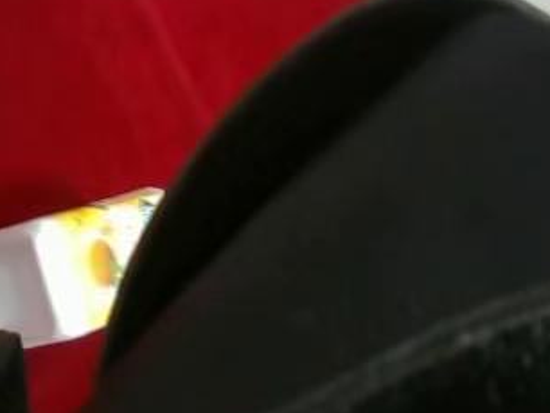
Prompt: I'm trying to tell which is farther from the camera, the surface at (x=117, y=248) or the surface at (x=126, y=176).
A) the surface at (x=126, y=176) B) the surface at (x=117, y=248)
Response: A

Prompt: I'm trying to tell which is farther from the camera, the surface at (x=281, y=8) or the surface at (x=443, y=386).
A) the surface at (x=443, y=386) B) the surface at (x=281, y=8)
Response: B

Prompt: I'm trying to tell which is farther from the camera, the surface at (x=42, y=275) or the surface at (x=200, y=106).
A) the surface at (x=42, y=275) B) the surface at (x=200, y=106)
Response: B

